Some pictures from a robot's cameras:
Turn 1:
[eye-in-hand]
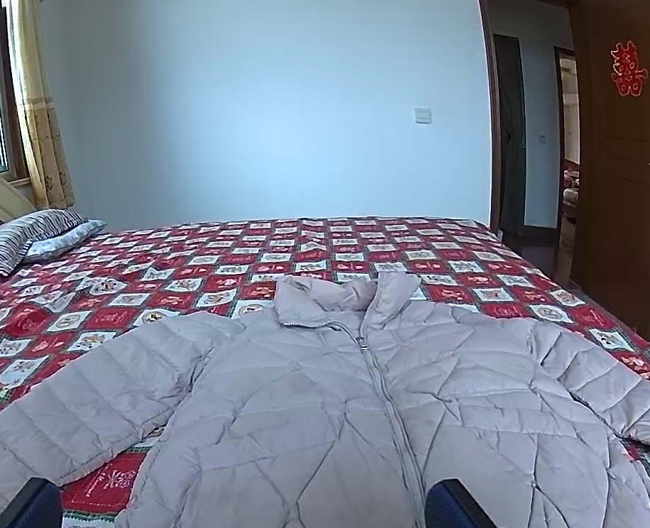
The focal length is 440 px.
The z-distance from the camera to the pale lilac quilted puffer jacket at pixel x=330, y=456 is 0.36 meters.
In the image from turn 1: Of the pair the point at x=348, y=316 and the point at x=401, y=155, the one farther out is the point at x=401, y=155.
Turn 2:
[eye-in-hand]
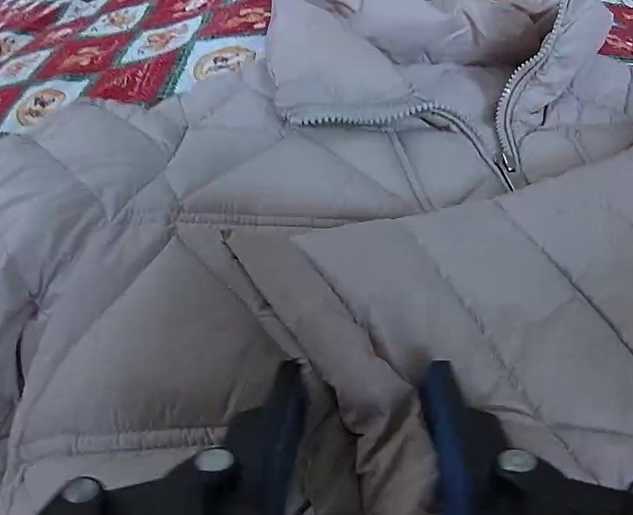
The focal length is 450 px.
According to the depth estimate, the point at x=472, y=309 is 0.13 meters from the camera.
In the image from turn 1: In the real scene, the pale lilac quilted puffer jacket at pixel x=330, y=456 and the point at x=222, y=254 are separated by 0.92 meters, point to point.
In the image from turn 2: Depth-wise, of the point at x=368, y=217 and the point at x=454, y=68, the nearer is the point at x=368, y=217.
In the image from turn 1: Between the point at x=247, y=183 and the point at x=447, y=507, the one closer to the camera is the point at x=447, y=507.
